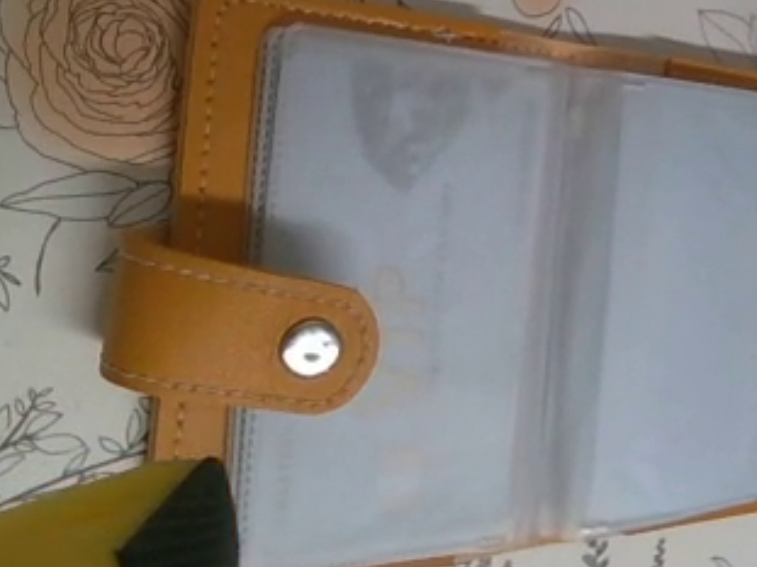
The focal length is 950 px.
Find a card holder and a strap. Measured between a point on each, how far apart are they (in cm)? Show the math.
Card holder: pixel (568, 237), depth ≈ 18.8 cm
Strap: pixel (200, 324), depth ≈ 14.1 cm
Gap in the image plane ≈ 5.9 cm
Depth gap = 18.8 - 14.1 = 4.7 cm
Straight-line distance = sqrt(gap in the image plane^2 + depth gap^2) = sqrt(5.9^2 + 4.7^2) = 7.5 cm
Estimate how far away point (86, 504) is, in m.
0.08
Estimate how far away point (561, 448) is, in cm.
19.0
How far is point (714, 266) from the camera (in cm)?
21.0
